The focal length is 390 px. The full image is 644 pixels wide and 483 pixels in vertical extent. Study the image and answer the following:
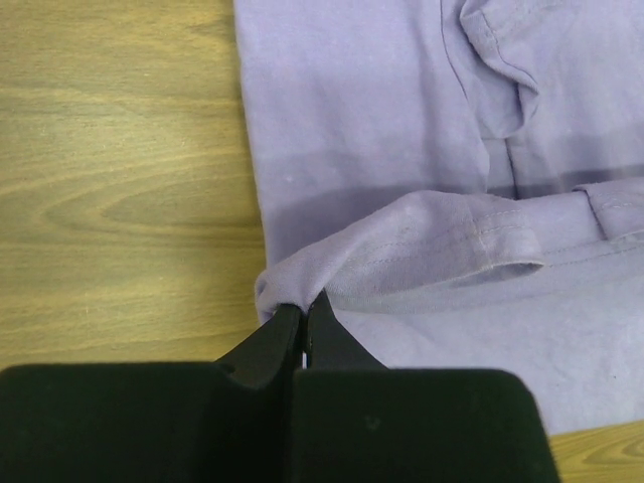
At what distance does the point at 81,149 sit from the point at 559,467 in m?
0.37

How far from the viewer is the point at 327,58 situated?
177mm

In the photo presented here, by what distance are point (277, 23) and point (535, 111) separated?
0.14 m

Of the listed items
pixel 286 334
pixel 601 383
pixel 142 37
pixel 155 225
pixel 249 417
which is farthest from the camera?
pixel 601 383

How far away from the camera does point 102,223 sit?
17.6 cm

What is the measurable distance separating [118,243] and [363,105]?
131 millimetres

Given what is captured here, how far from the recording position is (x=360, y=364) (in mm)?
78

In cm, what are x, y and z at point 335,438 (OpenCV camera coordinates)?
(0.1, 1.5, 3.0)

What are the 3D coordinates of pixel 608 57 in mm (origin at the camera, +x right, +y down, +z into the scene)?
(151, -101, 208)

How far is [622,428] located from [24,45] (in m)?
0.43

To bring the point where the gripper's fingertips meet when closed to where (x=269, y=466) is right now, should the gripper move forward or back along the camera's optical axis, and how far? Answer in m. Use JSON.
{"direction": "back", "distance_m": 0.084}

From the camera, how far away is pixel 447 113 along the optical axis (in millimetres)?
193

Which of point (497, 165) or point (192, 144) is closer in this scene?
point (192, 144)

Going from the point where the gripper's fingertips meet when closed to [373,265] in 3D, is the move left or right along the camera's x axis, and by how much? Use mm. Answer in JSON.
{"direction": "right", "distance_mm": 25}

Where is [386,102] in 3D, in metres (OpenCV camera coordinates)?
(0.030, -0.070, 0.188)

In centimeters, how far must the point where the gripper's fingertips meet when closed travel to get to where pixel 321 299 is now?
2.0

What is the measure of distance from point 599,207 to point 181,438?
0.710 ft

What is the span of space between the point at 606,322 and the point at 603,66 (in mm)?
146

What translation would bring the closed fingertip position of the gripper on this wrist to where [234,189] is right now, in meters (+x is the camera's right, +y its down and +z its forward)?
(-0.036, -0.043, 0.036)

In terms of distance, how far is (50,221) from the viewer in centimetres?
17.1

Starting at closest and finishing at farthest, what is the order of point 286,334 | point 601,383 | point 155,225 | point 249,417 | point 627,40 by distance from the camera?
1. point 249,417
2. point 286,334
3. point 155,225
4. point 627,40
5. point 601,383

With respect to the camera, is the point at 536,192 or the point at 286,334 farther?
the point at 536,192

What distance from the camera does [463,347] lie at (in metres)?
0.22

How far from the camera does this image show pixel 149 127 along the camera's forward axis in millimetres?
169

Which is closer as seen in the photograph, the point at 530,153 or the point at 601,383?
the point at 530,153

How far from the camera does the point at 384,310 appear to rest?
190 millimetres

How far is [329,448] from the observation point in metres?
0.03
